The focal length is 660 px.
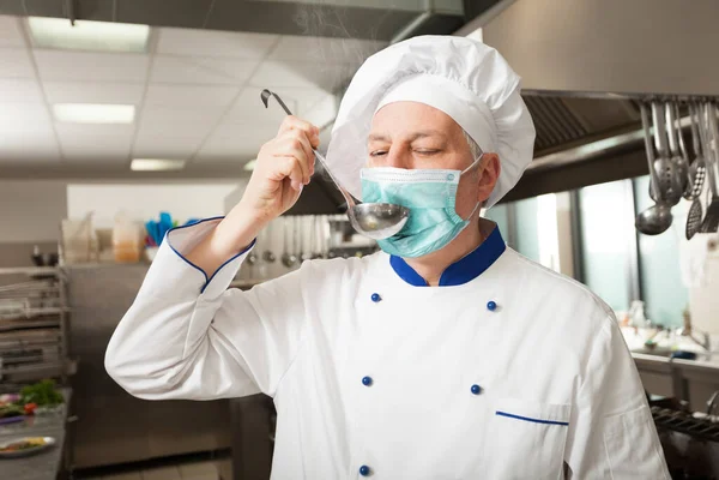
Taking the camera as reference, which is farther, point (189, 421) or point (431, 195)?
point (189, 421)

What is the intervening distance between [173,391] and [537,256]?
4.11 meters

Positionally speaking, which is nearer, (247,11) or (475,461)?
(475,461)

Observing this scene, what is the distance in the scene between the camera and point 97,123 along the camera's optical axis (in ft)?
16.2

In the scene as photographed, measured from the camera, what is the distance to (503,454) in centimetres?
107

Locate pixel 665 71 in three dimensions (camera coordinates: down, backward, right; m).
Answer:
(-0.51, -1.99, 0.93)

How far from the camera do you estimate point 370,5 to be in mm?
1966

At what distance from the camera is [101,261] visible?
17.2 ft

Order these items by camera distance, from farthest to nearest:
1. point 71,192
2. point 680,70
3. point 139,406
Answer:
point 71,192 > point 139,406 > point 680,70

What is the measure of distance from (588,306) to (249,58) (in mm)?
2643

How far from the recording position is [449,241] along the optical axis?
112 cm

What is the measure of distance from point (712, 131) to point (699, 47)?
0.29 m

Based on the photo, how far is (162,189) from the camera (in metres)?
7.98

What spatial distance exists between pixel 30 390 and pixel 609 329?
10.1 feet

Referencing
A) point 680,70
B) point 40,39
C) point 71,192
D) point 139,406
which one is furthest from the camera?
point 71,192

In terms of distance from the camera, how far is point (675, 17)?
2025 mm

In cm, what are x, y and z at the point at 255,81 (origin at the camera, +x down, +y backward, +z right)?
(-91, -375, -59)

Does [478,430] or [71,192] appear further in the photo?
[71,192]

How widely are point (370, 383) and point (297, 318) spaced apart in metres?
0.18

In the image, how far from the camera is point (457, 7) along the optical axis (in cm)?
210

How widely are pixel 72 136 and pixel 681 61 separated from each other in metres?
4.77

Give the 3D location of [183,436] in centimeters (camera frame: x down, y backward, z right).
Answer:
(151, -507, -136)

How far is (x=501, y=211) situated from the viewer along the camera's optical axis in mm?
3947
